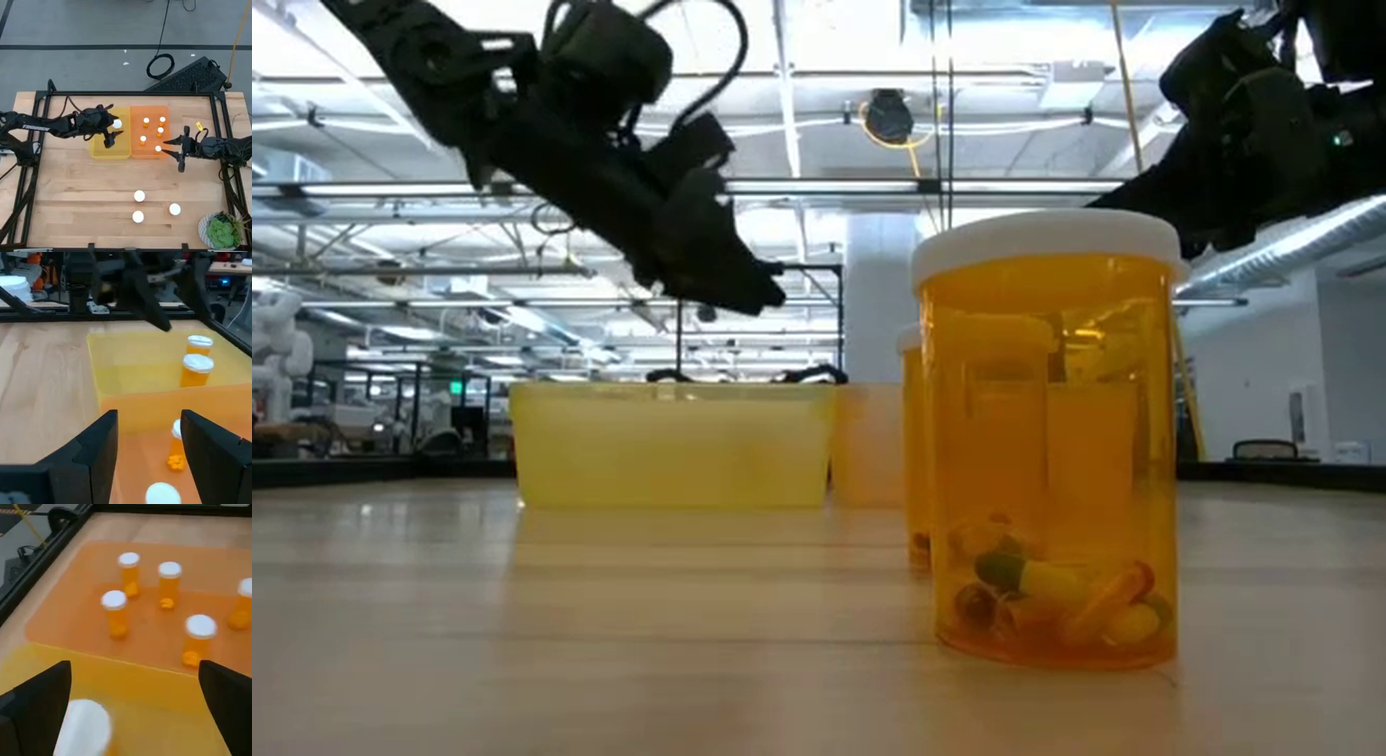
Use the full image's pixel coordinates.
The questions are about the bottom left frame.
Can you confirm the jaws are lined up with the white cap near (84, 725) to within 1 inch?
nope
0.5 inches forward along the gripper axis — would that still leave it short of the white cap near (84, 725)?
yep
